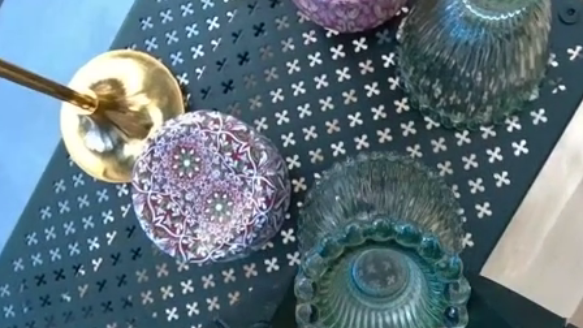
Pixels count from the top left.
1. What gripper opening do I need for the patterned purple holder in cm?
6.1 centimetres
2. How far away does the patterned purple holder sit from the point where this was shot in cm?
16.2 centimetres
